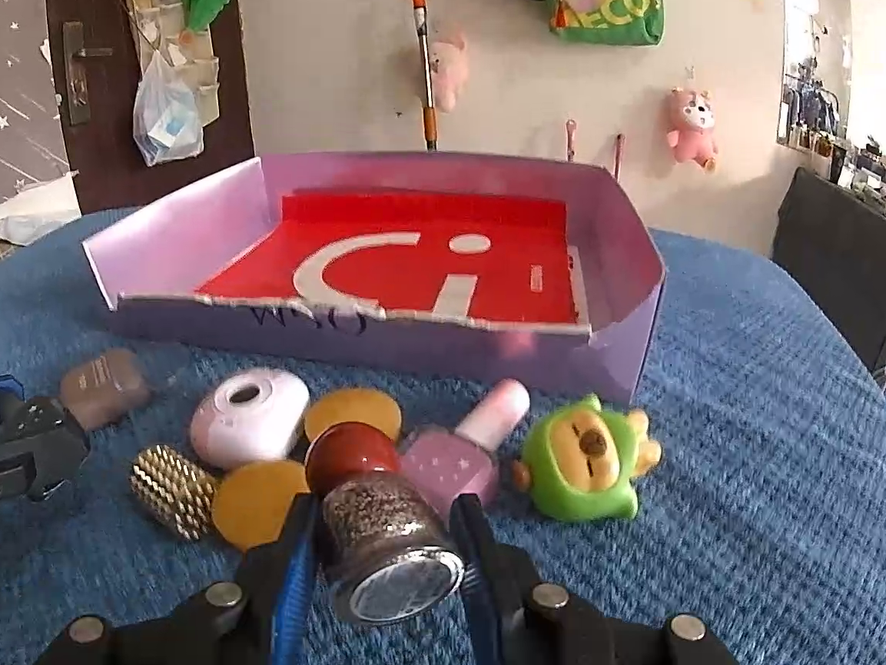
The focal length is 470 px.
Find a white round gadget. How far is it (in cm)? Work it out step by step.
Position in the image: (248, 421)
Edge pixels: (190, 429), (307, 406)
Apparent span = sqrt((307 - 190)**2 + (429 - 406)**2) = 119 px
Real span ~ 4.9 cm
Depth = focal length * real span / apparent span = 470 * 4.9 / 119 = 19.4 cm
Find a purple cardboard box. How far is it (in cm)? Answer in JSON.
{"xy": [150, 261], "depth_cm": 30.2}
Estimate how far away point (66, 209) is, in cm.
75.7
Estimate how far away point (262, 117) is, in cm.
141.2
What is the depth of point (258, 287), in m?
0.319
